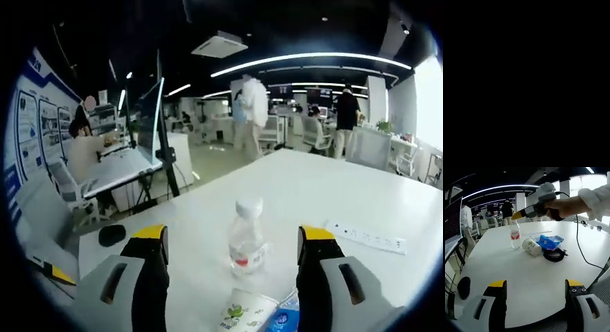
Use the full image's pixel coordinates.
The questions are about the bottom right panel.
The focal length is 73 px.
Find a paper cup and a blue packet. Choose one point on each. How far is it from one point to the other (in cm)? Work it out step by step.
Paper cup: at (531, 246), depth: about 33.6 cm
Blue packet: at (550, 241), depth: about 39.1 cm
Difference in the image plane: about 10.4 cm
Depth difference = 39.1 - 33.6 = 5.5 cm
Straight-line distance = sqrt(difference in the image plane^2 + depth difference^2) = sqrt(10.4^2 + 5.5^2) = 11.8 cm
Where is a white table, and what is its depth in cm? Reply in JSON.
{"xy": [526, 277], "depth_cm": 24.3}
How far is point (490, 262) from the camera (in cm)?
30.2
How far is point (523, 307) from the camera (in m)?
0.145
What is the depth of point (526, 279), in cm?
23.4
